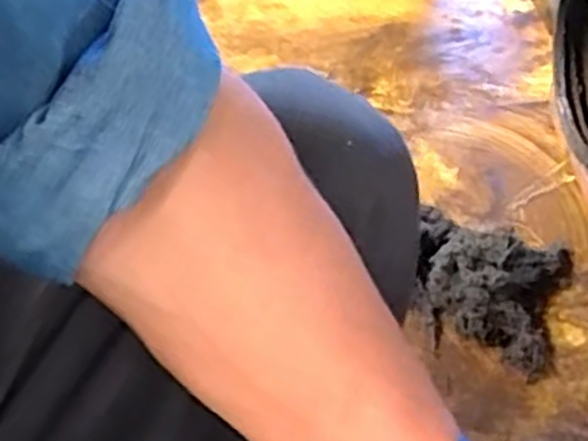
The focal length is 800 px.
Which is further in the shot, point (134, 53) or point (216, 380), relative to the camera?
point (216, 380)

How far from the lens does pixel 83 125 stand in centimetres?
25.6

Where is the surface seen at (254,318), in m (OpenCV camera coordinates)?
(-0.013, 0.035, 0.298)

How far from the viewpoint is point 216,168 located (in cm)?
28.7

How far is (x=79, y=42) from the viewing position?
267 mm

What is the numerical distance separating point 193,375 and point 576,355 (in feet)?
1.887

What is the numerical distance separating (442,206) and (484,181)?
0.222ft

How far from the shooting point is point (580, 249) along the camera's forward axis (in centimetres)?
88.6

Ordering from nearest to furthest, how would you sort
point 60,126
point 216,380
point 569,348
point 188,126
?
point 60,126 → point 188,126 → point 216,380 → point 569,348

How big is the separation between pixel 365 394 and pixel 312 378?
0.023 m

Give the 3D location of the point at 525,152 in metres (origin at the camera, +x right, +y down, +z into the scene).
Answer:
(0.297, -0.087, 0.998)

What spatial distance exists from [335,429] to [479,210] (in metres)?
0.671

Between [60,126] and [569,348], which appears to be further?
[569,348]

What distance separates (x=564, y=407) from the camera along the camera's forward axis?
0.759 metres

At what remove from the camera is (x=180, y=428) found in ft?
1.351

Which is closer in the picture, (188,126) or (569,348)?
(188,126)

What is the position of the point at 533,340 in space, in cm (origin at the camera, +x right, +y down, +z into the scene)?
(23.9, 11.9, 78.6)

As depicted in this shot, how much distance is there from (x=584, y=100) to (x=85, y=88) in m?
0.800

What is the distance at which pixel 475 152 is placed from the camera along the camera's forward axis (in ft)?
3.297

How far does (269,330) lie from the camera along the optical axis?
0.299 m

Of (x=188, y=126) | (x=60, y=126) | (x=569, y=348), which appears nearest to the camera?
(x=60, y=126)

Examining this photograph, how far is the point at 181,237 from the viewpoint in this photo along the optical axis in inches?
11.54

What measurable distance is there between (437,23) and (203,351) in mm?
1020
